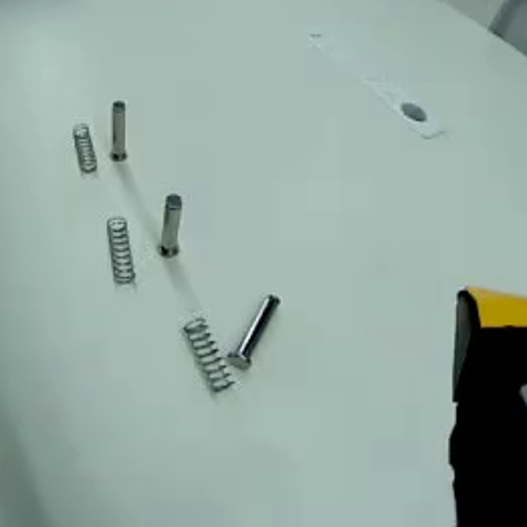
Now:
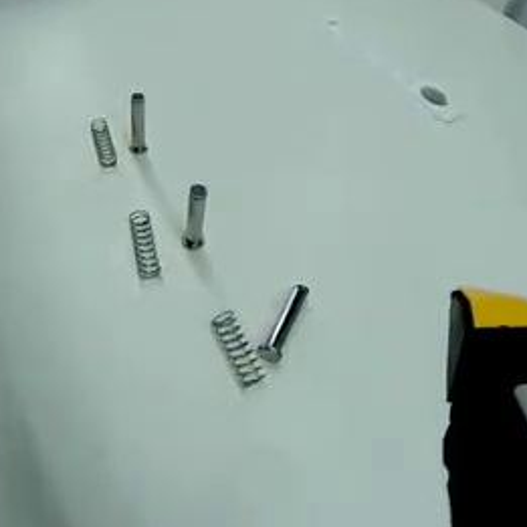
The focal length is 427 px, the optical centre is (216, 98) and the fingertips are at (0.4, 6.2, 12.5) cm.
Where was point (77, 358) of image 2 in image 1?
[56, 359]
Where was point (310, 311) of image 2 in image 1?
[280, 321]
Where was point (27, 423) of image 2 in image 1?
[10, 422]
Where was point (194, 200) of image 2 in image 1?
[170, 210]
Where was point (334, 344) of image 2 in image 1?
[304, 353]
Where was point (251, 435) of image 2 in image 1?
[226, 438]
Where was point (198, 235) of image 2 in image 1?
[174, 243]
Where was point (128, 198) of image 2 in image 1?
[106, 204]
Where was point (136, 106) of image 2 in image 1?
[117, 113]
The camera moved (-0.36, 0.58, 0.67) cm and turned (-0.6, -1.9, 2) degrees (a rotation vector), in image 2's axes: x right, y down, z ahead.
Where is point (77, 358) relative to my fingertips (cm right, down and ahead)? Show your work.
Match in image 1: (56, 359)
Lens distortion: too large to triangulate
Depth by eye ~ 21.5 cm
Right of the camera ~ -8.5 cm
Down from the camera ~ 15.9 cm
Offset = (right, down, depth) - fingertips = (-8.5, 15.9, 21.5) - (0.4, 6.2, 12.5) = (-8.9, 9.7, 9.0) cm
Between the fingers? no
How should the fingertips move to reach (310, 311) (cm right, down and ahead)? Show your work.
Match in image 1: (280, 321)
Lens distortion: too large to triangulate
Depth by eye ~ 26.1 cm
Right of the camera ~ 6.4 cm
Down from the camera ~ 14.6 cm
Offset = (right, down, depth) - fingertips = (6.4, 14.6, 26.1) - (0.4, 6.2, 12.5) = (6.0, 8.4, 13.6) cm
Between the fingers? no
